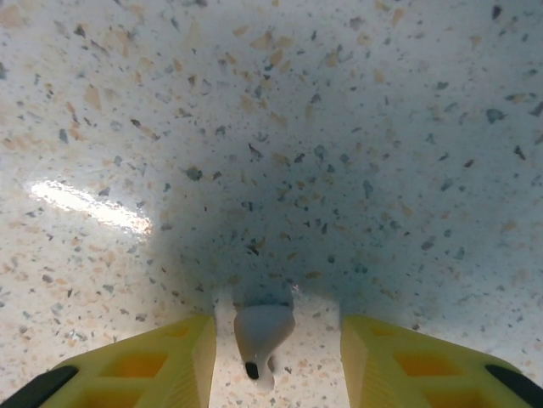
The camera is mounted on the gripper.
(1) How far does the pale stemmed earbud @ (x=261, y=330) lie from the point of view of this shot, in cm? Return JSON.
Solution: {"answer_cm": 8.6}
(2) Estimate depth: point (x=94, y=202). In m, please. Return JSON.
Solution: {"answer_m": 0.082}
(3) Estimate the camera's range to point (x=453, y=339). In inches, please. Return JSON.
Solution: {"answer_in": 3.9}
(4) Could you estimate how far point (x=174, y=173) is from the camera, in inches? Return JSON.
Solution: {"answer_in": 3.1}
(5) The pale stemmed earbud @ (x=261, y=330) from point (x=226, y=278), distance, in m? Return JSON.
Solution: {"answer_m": 0.016}
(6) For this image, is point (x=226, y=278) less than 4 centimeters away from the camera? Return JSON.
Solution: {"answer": false}
